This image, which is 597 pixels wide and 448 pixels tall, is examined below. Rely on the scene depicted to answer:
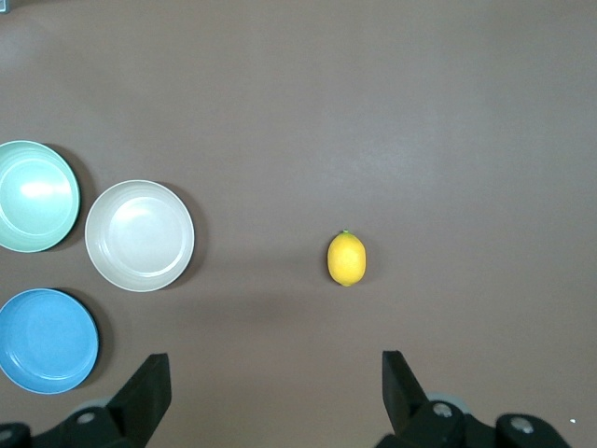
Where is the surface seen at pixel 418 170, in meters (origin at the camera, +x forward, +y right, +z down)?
(0.616, 0.201, -0.094)

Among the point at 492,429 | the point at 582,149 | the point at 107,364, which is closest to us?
the point at 492,429

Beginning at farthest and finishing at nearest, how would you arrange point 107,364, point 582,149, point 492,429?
point 107,364 → point 582,149 → point 492,429

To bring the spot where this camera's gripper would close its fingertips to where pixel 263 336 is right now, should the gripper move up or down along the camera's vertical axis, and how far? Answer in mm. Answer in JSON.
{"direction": "down", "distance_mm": 141}

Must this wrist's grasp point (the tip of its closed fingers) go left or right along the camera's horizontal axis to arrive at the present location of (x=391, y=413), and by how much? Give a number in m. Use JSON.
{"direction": "right", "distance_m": 0.045}

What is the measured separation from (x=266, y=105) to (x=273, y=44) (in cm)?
10.5

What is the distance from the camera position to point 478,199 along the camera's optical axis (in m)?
0.61

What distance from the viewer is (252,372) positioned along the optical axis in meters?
0.66

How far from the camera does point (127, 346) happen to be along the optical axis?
0.67 metres

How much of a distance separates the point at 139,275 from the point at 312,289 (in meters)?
0.31

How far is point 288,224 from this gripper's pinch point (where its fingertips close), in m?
0.48

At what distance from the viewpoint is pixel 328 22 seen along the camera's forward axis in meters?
0.61

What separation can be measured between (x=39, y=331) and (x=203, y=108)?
50.5cm

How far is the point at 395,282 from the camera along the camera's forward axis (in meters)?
0.63

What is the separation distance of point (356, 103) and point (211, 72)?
258 mm

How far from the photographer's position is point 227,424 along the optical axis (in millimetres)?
669

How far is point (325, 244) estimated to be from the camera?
63.5cm

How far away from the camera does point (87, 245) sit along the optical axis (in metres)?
0.63

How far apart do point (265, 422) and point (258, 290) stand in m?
0.25

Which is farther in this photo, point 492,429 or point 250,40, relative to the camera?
point 250,40

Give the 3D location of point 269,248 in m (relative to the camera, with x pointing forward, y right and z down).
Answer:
(0.641, -0.056, 0.041)

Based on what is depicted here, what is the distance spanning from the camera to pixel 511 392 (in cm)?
63.3

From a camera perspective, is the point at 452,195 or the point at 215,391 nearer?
the point at 452,195

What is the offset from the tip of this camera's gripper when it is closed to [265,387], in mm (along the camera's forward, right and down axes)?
(496, -54, 238)

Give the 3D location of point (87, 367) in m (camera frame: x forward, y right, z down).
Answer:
(0.647, -0.387, 0.257)

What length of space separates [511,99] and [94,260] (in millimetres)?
769

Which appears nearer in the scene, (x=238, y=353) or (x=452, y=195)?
(x=452, y=195)
